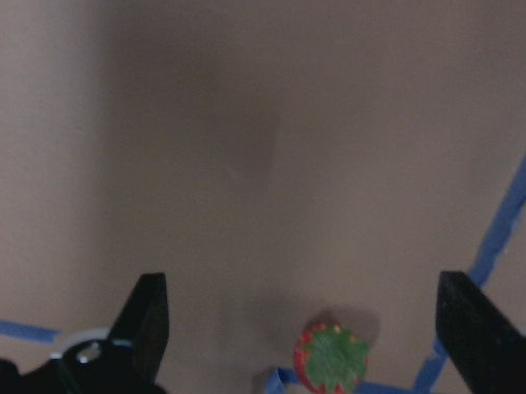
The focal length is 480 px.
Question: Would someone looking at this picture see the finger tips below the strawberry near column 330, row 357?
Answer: no

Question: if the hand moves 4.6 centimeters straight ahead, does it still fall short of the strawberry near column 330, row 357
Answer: no

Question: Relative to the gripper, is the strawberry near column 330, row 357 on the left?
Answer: no

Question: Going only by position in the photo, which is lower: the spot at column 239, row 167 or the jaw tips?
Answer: the jaw tips

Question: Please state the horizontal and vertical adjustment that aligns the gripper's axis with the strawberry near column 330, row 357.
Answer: 1.5 centimeters to the right, 4.7 centimeters down

